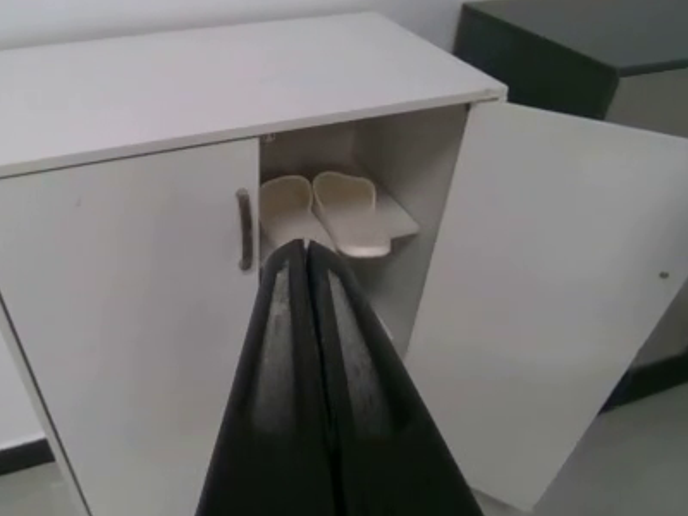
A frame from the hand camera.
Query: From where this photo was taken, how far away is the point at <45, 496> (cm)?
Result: About 92.5 centimetres.
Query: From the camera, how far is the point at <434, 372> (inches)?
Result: About 32.0 inches.
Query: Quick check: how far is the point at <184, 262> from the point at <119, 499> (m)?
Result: About 0.396 metres.
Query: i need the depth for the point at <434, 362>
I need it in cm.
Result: About 79.5 centimetres.
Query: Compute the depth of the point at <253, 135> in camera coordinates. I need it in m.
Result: About 0.463 metres.
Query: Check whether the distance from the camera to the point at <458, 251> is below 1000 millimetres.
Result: Yes.
